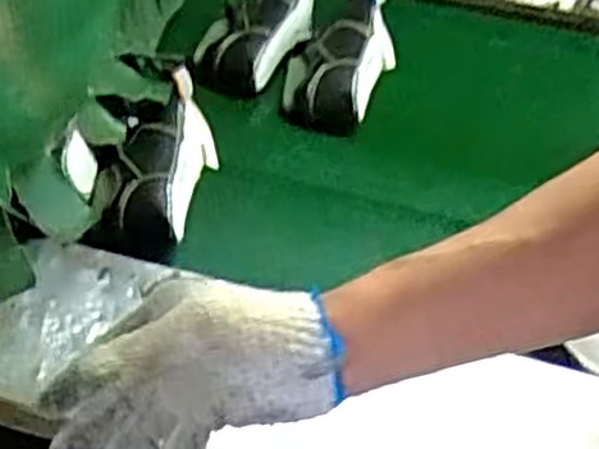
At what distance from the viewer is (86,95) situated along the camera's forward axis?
109.8cm

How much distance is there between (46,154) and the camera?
3.343 feet

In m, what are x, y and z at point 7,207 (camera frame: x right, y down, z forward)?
(-0.325, -0.020, 0.940)

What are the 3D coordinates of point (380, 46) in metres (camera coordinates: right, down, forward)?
(0.109, -0.255, 1.355)

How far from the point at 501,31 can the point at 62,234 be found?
2.711 ft

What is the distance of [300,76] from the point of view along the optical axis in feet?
4.271

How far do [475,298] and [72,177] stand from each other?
68.3 cm

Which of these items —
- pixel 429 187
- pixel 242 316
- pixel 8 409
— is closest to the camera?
pixel 242 316

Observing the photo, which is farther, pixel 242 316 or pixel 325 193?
pixel 325 193

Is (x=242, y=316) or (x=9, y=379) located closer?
(x=242, y=316)

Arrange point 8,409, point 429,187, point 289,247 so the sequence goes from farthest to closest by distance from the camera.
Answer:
1. point 429,187
2. point 289,247
3. point 8,409

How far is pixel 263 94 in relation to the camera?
1302mm

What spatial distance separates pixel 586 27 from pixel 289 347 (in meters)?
1.229

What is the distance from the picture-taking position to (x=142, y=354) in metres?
0.424

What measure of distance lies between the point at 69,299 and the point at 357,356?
0.550m

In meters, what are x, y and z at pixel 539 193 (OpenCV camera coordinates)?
(0.119, -0.014, 0.485)

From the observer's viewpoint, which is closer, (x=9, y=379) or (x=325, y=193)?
(x=9, y=379)

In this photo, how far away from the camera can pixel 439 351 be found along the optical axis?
47.7 centimetres

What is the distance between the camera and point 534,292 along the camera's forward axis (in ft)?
1.553

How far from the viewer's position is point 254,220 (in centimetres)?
115.4

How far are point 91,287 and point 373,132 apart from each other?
51.9cm

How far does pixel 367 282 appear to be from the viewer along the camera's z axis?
1.526 feet

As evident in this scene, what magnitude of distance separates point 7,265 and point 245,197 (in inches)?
13.78
